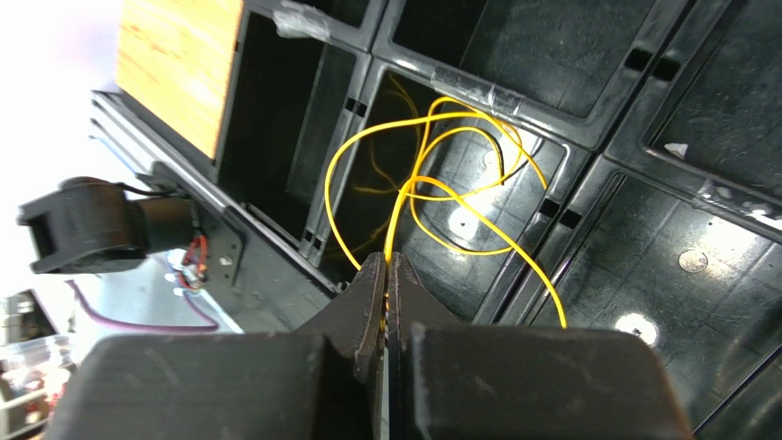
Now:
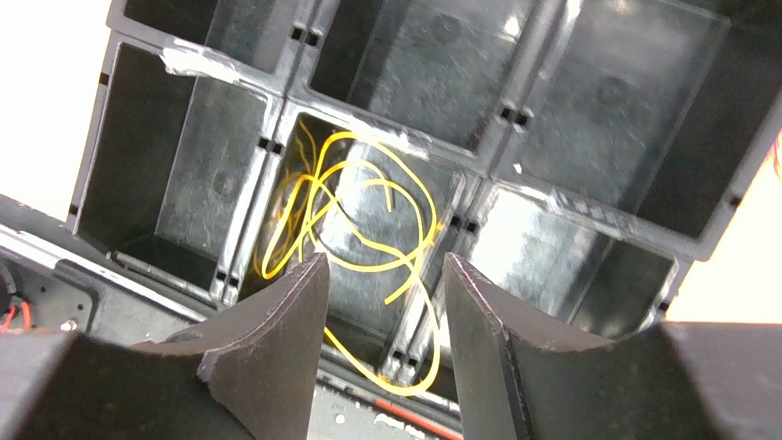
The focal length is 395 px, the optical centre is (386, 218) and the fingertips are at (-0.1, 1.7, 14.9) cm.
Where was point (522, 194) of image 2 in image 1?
[651, 179]
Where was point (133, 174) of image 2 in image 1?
[263, 135]
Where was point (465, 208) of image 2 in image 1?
[565, 192]
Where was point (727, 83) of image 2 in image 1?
out of view
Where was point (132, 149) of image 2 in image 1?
[260, 110]
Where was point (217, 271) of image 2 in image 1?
[305, 231]
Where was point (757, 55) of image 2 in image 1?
out of view
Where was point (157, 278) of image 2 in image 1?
[276, 231]
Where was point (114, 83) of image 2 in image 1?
[244, 50]
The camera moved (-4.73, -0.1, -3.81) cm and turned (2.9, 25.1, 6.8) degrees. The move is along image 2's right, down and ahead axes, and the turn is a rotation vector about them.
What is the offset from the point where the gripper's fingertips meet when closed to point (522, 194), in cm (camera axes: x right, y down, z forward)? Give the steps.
Same point in image 1: (651, 179)
Lens distortion: small
Without the rotation = (651, 179) rotated by (-2.9, -25.1, -6.8) degrees = (442, 187)
Parallax in x = 442 − 522 = -80 px
Pixels from centre = 442 − 386 = 56 px
Depth = (focal length × move right − pixels from centre × move ahead) / parallax = (395 × (-4.73) − 56 × (-3.81)) / (-80) = (-1868.35 − (-213.36)) / (-80) = -1654.99 / (-80) = 20.7 cm
Right of the camera = (x − centre x) × depth / focal length = (522 − 386) × 20.7 / 395 = 7.1 cm
Down from the camera = (y − centre y) × depth / focal length = (194 − 218) × 20.7 / 395 = -1.3 cm
From the fingertips = (right, down, depth) − fingertips = (7.1, -1.3, 20.7) − (-0.1, 1.7, 14.9) = (7.2, -3.0, 5.8) cm
Would the fingertips close on that exact spot? no
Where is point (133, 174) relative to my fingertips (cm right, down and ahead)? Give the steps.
Same point in image 1: (263, 135)
Lens distortion: small
Without the rotation = (263, 135) rotated by (-2.9, -25.1, -6.8) degrees = (17, 166)
Parallax in x = 17 − 133 = -116 px
Pixels from centre = 17 − 386 = -369 px
Depth = (focal length × move right − pixels from centre × move ahead) / parallax = (395 × (-4.73) − (-369) × (-3.81)) / (-116) = (-1868.35 − 1405.89) / (-116) = -3274.24 / (-116) = 28.2 cm
Right of the camera ≈ -18.2 cm
Down from the camera ≈ -3.2 cm
From the fingertips = (right, down, depth) − fingertips = (-18.2, -3.2, 28.2) − (-0.1, 1.7, 14.9) = (-18.1, -4.9, 13.3) cm
Would the fingertips close on that exact spot? no
